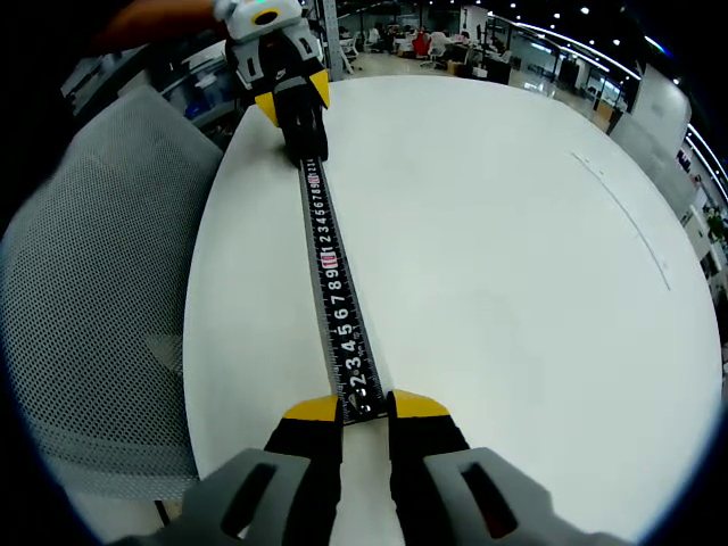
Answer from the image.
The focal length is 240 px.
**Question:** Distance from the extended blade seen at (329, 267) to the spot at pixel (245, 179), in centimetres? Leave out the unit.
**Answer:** 18.3

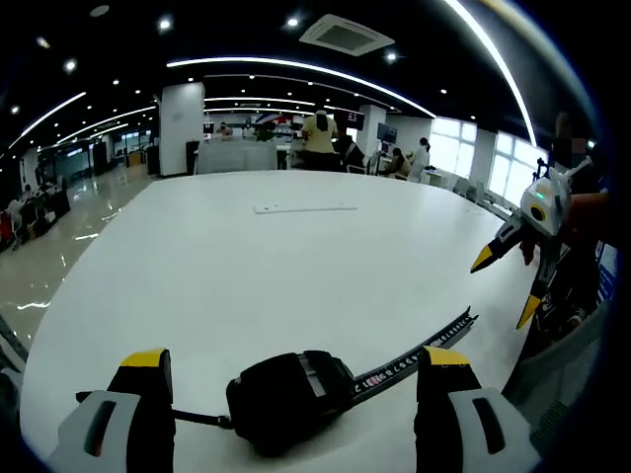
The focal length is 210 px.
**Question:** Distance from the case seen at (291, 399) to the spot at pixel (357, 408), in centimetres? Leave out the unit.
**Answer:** 10.0

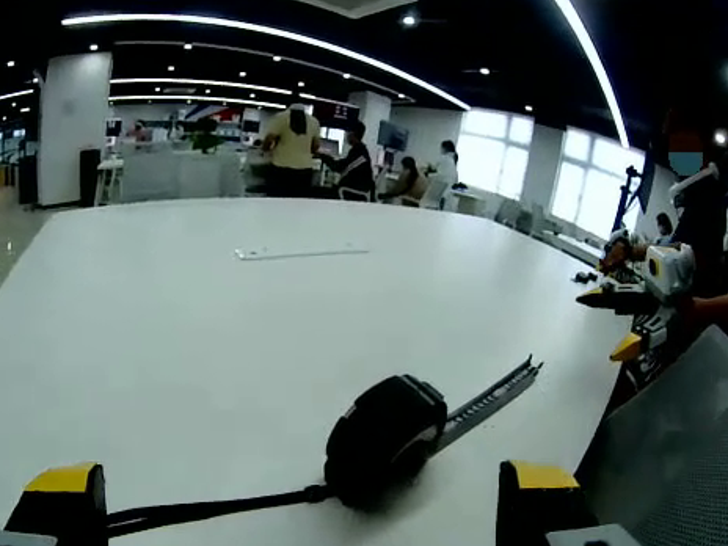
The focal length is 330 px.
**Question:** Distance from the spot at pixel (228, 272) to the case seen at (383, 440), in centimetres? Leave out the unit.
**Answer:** 39.9

